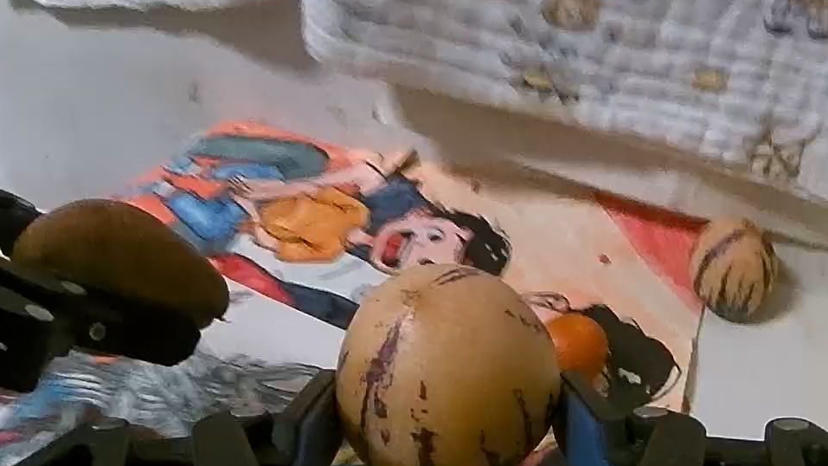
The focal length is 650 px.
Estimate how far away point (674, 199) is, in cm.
34.8
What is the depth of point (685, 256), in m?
0.358
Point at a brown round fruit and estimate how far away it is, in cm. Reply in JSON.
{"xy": [449, 384], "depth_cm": 11.5}
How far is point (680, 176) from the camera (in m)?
0.340
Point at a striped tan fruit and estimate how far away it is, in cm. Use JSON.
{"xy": [733, 267], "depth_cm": 30.8}
